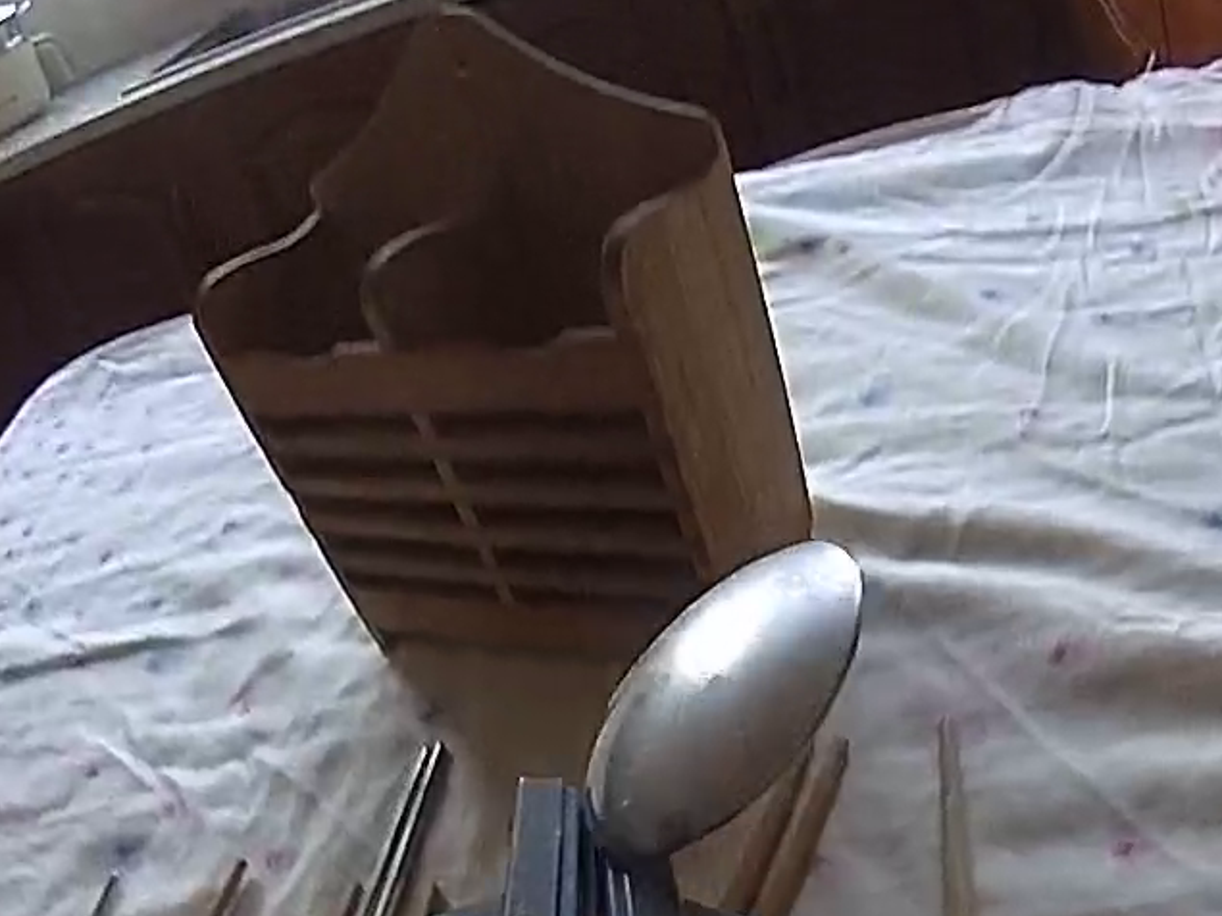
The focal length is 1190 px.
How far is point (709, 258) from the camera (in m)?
0.277
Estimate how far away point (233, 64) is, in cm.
128.2
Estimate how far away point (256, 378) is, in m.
0.317
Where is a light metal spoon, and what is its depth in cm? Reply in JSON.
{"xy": [730, 697], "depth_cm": 10.5}
